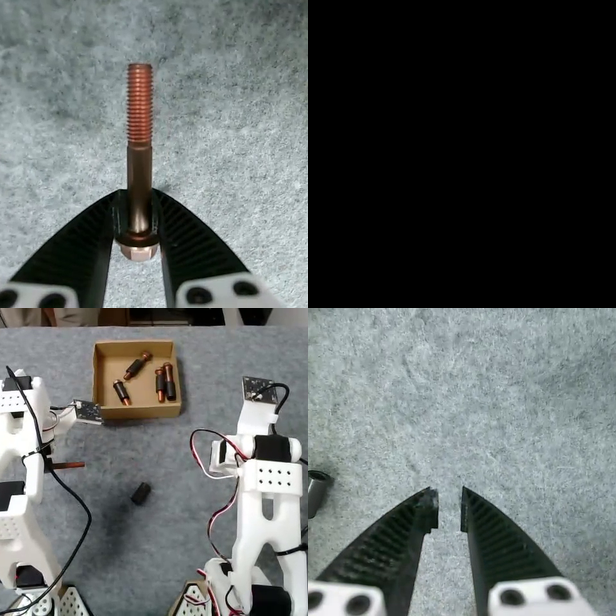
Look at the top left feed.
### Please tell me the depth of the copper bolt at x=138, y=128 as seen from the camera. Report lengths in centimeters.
10.9 centimeters.

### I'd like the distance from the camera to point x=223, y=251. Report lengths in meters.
Its depth is about 0.091 meters.

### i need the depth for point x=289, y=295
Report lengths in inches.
It's 9.9 inches away.

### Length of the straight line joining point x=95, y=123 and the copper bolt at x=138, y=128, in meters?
Roughly 0.054 meters.

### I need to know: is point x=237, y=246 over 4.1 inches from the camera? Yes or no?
yes

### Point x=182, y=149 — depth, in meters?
0.173 meters from the camera.

